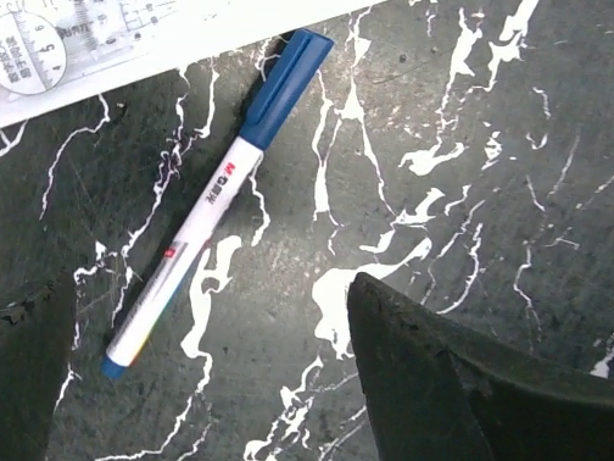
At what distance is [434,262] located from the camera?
214 mm

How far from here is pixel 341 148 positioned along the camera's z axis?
0.189 m

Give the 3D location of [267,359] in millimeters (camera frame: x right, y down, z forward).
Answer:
(-16, 51, 211)

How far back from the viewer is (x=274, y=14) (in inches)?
6.46

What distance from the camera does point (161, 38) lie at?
15.7cm

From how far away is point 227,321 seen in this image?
201 mm

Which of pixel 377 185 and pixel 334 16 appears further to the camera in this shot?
pixel 377 185

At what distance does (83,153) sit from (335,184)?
8.9 cm

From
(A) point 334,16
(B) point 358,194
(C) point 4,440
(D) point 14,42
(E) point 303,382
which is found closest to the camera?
(C) point 4,440

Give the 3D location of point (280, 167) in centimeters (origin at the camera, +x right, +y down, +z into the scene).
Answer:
(-1.0, -2.2, 18.5)

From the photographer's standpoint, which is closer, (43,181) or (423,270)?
(43,181)

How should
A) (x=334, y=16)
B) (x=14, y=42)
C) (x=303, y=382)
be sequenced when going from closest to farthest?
1. (x=14, y=42)
2. (x=334, y=16)
3. (x=303, y=382)

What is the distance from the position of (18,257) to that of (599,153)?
217 millimetres

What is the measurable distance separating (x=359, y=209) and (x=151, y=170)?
7.7 cm

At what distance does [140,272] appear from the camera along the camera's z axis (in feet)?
0.607

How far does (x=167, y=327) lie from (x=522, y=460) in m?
0.148

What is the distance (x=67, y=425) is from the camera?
0.651 ft

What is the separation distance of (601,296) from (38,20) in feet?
0.785

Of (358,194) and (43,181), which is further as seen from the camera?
(358,194)

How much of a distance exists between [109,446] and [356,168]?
0.486ft

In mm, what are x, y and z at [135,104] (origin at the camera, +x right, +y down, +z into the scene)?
(-56, -41, 165)

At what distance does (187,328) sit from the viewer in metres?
0.197

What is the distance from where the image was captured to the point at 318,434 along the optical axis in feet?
0.753
